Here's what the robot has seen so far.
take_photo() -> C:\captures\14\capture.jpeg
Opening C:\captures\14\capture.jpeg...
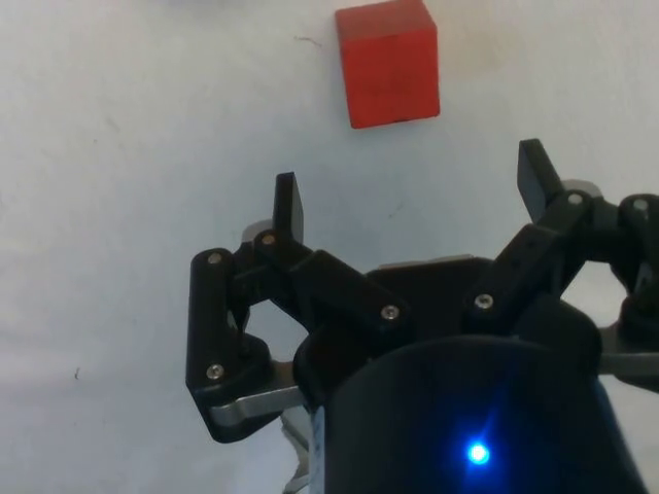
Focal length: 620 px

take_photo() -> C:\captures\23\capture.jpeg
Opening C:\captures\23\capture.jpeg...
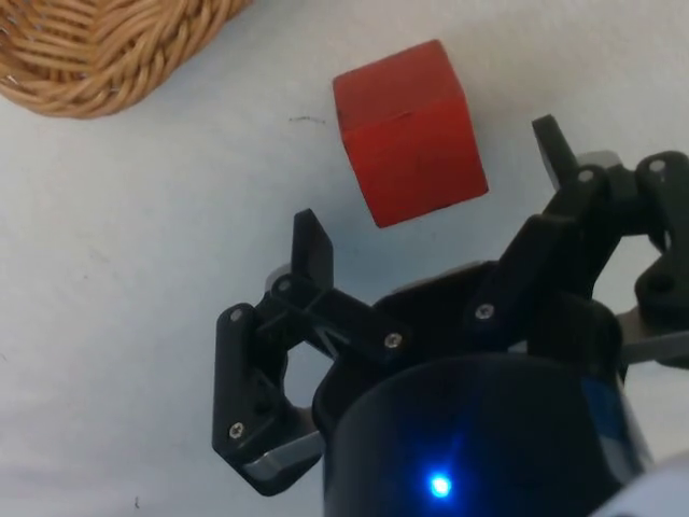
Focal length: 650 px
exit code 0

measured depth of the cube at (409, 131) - 24.6 centimeters
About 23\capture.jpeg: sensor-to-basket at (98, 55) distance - 21.4 centimeters
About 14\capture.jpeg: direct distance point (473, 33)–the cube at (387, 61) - 7.7 centimeters
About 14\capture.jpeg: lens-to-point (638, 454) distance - 64.3 centimeters
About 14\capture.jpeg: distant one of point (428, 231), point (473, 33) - point (428, 231)
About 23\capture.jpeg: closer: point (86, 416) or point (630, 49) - point (630, 49)
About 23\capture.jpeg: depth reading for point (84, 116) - 21.7 centimeters
